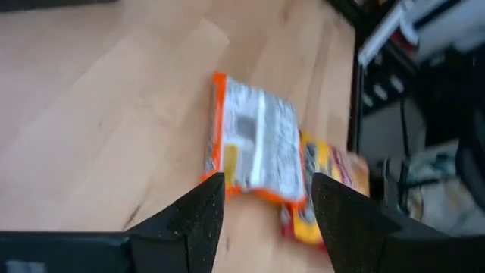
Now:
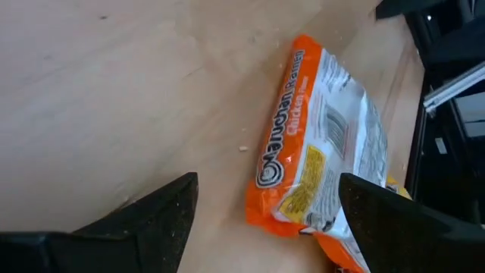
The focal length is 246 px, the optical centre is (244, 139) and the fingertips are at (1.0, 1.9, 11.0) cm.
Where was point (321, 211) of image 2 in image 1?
[242, 176]
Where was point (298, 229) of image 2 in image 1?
[238, 191]
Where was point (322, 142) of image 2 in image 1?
[235, 138]
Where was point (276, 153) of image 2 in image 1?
[211, 154]
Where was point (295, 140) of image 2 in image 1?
[217, 144]
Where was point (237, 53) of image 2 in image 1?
[175, 105]
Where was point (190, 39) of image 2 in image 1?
[144, 110]
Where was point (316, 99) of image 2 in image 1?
[227, 114]
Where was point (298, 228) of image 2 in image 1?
[238, 191]
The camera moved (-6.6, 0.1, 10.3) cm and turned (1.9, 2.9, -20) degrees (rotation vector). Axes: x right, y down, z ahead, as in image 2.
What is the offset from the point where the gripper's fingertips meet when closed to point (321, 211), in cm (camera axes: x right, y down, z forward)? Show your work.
Same point in image 1: (242, 176)
Lens distortion: small
Corrected for the turn = (242, 176) rotated by (-1.9, -2.9, 20) degrees = (216, 179)
Disparity in x = 216 - 321 = -105 px
Pixels from centre = 216 - 244 = -28 px
Depth = (focal length * move right - pixels from centre * move ahead) / disparity = (246 * (-6.6) - (-28) * 10.3) / (-105) = (-1623.6 - (-288.4)) / (-105) = -1335.2 / (-105) = 12.7 cm
Right of the camera = (x - centre x) * depth / focal length = (321 - 244) * 12.7 / 246 = 4.0 cm
Down from the camera = (y - centre y) * depth / focal length = (211 - 139) * 12.7 / 246 = 3.7 cm
Offset = (right, down, depth) - fingertips = (4.0, 3.7, 12.7) - (1.0, 1.9, 11.0) = (3.0, 1.8, 1.7) cm
Between the fingers? no
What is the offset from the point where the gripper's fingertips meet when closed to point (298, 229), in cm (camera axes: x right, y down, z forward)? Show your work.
Same point in image 1: (238, 191)
Lens distortion: small
Corrected for the turn = (238, 191) rotated by (-1.9, -2.9, 20) degrees = (207, 192)
Disparity in x = 207 - 298 = -91 px
Pixels from centre = 207 - 244 = -37 px
Depth = (focal length * move right - pixels from centre * move ahead) / disparity = (246 * (-6.6) - (-37) * 10.3) / (-91) = (-1623.6 - (-381.1)) / (-91) = -1242.5 / (-91) = 13.7 cm
Right of the camera = (x - centre x) * depth / focal length = (298 - 244) * 13.7 / 246 = 3.0 cm
Down from the camera = (y - centre y) * depth / focal length = (229 - 139) * 13.7 / 246 = 5.0 cm
Offset = (right, down, depth) - fingertips = (3.0, 5.0, 13.7) - (1.0, 1.9, 11.0) = (2.0, 3.1, 2.7) cm
Between the fingers? no
